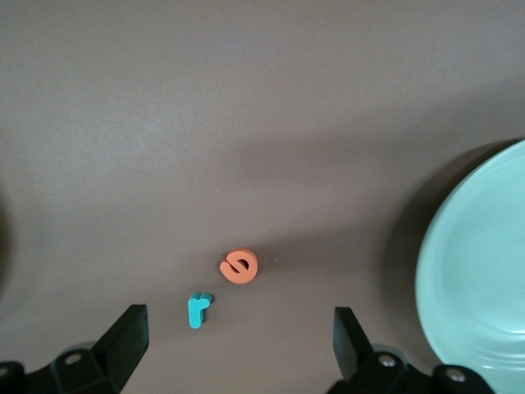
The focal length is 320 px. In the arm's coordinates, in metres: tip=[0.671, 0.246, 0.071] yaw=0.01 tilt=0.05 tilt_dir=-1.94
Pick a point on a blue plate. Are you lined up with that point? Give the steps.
Blue plate: at (471, 263)
Spot straight below the gripper: (250, 265)
Gap right in the image ≈ 0.162 m
Gap up in the image ≈ -0.001 m
Image right, in the arm's axes = (cos(yaw), sin(yaw)) = (cos(0.01), sin(0.01)) = (1.000, 0.010)
Image up, in the arm's axes = (-sin(yaw), cos(yaw)) = (-0.010, 1.000)
Move = gap right × image right + gap up × image up = 0.162 × (1.000, 0.010) + (-0.001) × (-0.010, 1.000) = (0.162, 0.001) m
New position = tip + move = (0.671, 0.246) + (0.162, 0.001) = (0.833, 0.247) m
Length of the move = √(0.162² + 0.001²) = 0.162 m
Lined up (within 0.02 m)? 0.162 ≥ 0.02, so no
